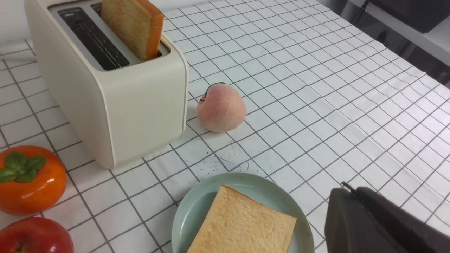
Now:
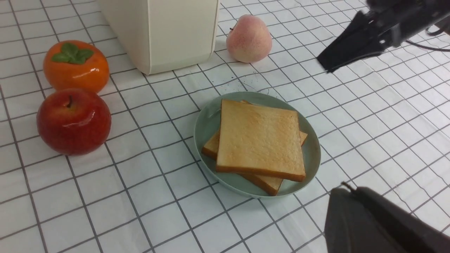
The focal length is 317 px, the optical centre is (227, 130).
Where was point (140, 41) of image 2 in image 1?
[100, 142]
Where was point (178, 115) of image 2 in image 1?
[151, 214]
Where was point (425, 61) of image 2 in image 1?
[398, 101]
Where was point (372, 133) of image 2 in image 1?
hidden
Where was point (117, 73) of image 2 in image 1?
[77, 168]
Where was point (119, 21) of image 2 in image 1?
[73, 112]
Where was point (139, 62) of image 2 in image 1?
[101, 158]
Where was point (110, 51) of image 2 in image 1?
[65, 141]
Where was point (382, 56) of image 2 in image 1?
[357, 101]
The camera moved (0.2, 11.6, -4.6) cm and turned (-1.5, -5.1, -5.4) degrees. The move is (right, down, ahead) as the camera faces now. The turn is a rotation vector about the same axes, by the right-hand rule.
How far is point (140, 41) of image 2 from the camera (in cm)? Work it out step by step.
In image 1: (100, 142)
Lens distortion: small
Without the rotation = (100, 142) rotated by (1.5, 5.1, 5.4) degrees = (132, 123)
Disparity in y = 123 - 41 = 82 px
Pixels from centre = 123 - 130 = -7 px
Depth = (focal length * move down - pixels from centre * move ahead) / disparity = (317 * 11.6 - (-7) * (-4.6)) / 82 = (3677.2 - 32.2) / 82 = 3645 / 82 = 44.5 cm
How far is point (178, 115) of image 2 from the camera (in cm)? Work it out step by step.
In image 1: (151, 214)
Lens distortion: small
Without the rotation = (151, 214) rotated by (1.5, 5.1, 5.4) degrees = (174, 198)
Disparity in y = 198 - 115 = 83 px
Pixels from centre = 198 - 130 = 68 px
Depth = (focal length * move down - pixels from centre * move ahead) / disparity = (317 * 11.6 - 68 * (-4.6)) / 83 = (3677.2 - (-312.8)) / 83 = 3990 / 83 = 48.1 cm
